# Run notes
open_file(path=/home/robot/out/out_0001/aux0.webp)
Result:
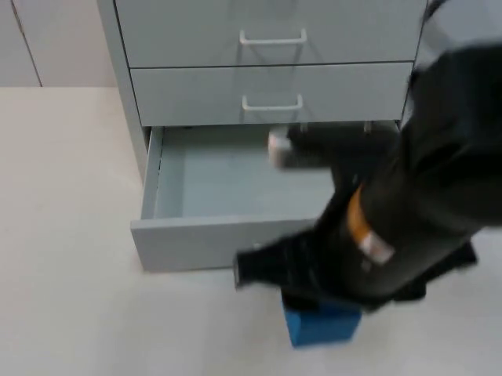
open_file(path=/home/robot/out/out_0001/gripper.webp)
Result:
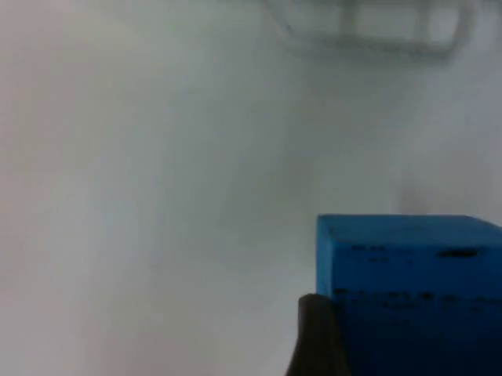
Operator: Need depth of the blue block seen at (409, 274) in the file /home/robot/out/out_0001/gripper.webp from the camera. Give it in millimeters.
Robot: approx. 112 mm
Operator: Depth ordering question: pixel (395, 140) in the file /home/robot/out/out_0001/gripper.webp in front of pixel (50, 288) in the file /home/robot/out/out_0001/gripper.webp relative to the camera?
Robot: yes
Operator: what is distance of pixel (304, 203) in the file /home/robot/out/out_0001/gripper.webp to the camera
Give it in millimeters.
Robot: approx. 215 mm
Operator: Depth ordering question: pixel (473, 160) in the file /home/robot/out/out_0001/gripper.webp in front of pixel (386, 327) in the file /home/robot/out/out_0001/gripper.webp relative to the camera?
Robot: no
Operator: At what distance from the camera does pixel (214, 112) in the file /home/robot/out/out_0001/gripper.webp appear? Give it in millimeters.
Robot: approx. 215 mm
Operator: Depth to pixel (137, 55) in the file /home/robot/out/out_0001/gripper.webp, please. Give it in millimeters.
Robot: approx. 216 mm
